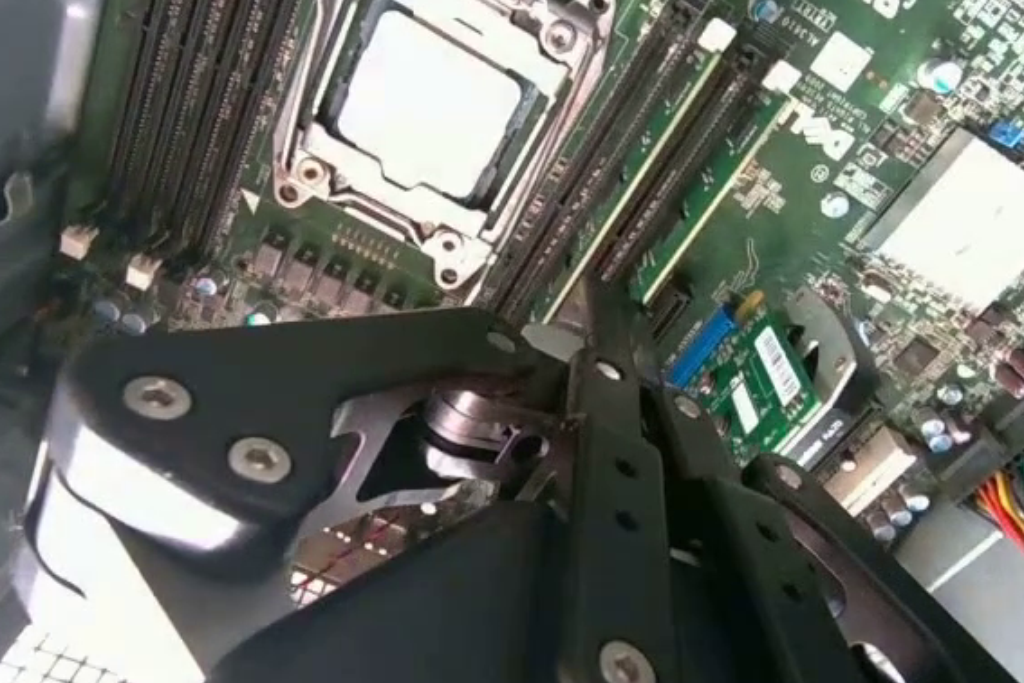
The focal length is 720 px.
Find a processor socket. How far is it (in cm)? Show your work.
Position in the image: (443, 84)
Edges: (298, 66), (556, 147)
Size in pixels = √((556 - 298)² + (147 - 66)²) = 270 px
Actual size ≈ 7.6 cm
Depth = focal length · actual size / size in pixels = 720 · 7.6 / 270 = 20.3 cm
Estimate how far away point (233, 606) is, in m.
0.071
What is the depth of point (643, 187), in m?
0.217
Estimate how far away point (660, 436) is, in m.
0.128
